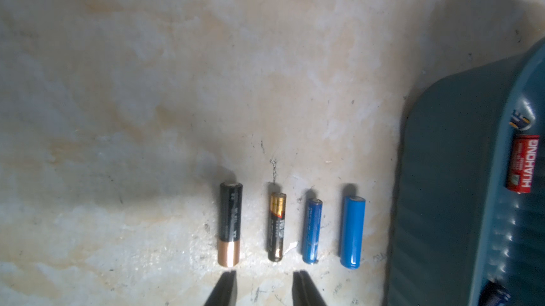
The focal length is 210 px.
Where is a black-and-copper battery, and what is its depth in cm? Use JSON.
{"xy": [230, 220], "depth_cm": 12.7}
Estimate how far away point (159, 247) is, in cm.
13.1
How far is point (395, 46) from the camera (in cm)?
15.0
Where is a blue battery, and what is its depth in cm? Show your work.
Location: (352, 230)
Endpoints: (348, 268), (355, 196)
Size in the image = sqrt((355 - 348)^2 + (268 - 196)^2) = 72 px
Physical size: about 5.0 cm
Distance from the camera = focal length * physical size / size in the image = 210 * 5.0 / 72 = 14.6 cm
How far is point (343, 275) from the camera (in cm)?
16.8
